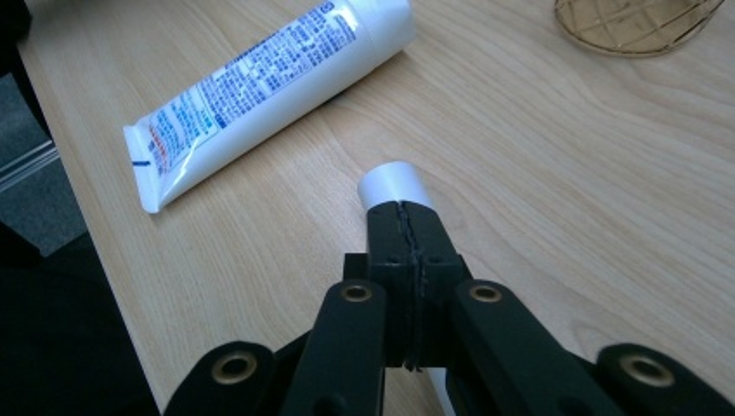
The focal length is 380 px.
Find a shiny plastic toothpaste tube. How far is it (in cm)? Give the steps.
Pixel: (262, 89)
Endpoints: (243, 54), (289, 124)
Apparent size = sqrt((289 - 243)^2 + (124 - 54)^2) = 84 px
Real size ≈ 3.9 cm
Depth = focal length * real size / apparent size = 380 * 3.9 / 84 = 17.6 cm
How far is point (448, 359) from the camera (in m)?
0.07
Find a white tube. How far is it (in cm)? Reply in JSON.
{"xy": [394, 184], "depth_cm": 13.4}
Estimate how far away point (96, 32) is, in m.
0.26
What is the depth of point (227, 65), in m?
0.18
